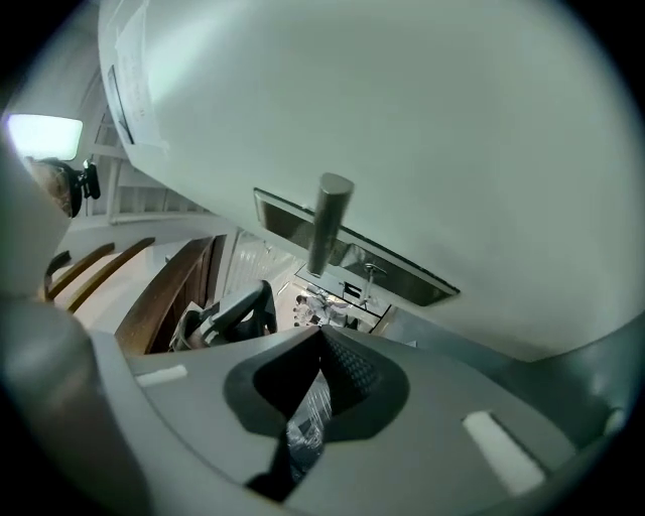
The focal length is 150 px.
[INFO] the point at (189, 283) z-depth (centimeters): 107.2
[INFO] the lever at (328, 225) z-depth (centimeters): 10.8
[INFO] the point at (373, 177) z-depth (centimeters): 12.6
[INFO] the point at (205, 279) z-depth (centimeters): 169.3
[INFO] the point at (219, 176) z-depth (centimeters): 20.3
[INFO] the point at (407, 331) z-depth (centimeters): 134.0
